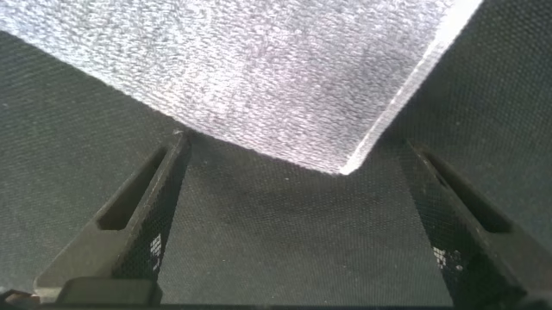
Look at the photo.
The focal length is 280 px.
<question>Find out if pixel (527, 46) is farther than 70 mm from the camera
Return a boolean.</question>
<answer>True</answer>
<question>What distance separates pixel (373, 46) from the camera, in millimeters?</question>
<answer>101 mm</answer>
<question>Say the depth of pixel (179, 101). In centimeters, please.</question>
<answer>11.3 cm</answer>
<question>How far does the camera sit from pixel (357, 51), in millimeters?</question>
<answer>102 mm</answer>
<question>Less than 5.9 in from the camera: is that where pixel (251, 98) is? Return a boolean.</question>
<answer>True</answer>
